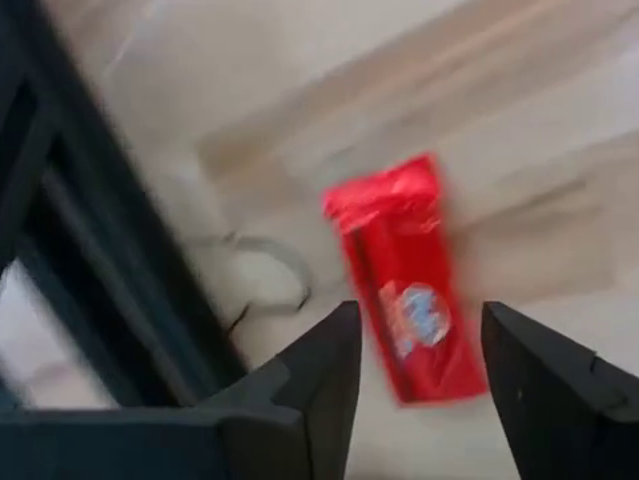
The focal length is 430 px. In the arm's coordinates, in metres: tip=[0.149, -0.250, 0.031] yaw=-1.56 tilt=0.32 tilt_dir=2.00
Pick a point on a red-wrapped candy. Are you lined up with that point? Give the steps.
Red-wrapped candy: at (405, 296)
Going straight down, the gripper lands at: (442, 265)
Error right in the image ≈ -0.010 m
Error up in the image ≈ -0.012 m
Image right, in the arm's axes = (cos(yaw), sin(yaw)) = (cos(-1.56), sin(-1.56)) = (0.011, -1.000)
Image up, in the arm's axes = (-sin(yaw), cos(yaw)) = (1.000, 0.011)
Move = error right × image right + error up × image up = -0.010 × (0.011, -1.000) + (-0.012) × (1.000, 0.011) = (-0.012, 0.010) m
New position = tip + move = (0.149, -0.250) + (-0.012, 0.010) = (0.137, -0.240) m
Length of the move = √((-0.012)² + 0.010²) = 0.016 m
Lined up (within 0.02 m)? 0.016 < 0.02, so yes
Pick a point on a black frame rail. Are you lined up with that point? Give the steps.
Black frame rail: at (101, 268)
Going straight down, the gripper lands at: (442, 265)
Error right in the image ≈ -0.136 m
Error up in the image ≈ -0.021 m
Image right, in the arm's axes = (cos(yaw), sin(yaw)) = (cos(-1.56), sin(-1.56)) = (0.011, -1.000)
Image up, in the arm's axes = (-sin(yaw), cos(yaw)) = (1.000, 0.011)
Move = error right × image right + error up × image up = -0.136 × (0.011, -1.000) + (-0.021) × (1.000, 0.011) = (-0.022, 0.136) m
New position = tip + move = (0.149, -0.250) + (-0.022, 0.136) = (0.127, -0.114) m
Length of the move = √((-0.022)² + 0.136²) = 0.138 m
Lined up (within 0.02 m)? 0.138 ≥ 0.02, so no
